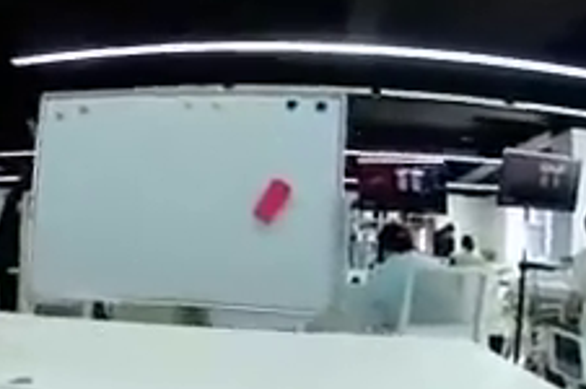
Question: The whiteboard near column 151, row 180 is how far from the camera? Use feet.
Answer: about 4.8 ft

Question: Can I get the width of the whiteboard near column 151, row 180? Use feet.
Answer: about 1.9 ft

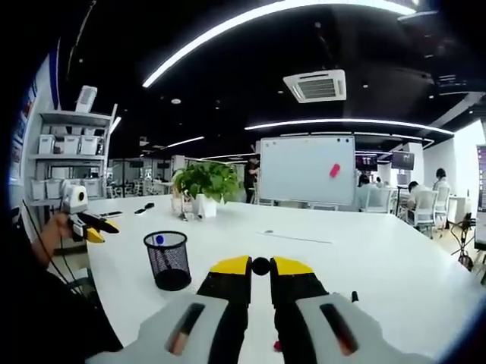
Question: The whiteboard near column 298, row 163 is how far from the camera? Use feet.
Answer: about 4.6 ft

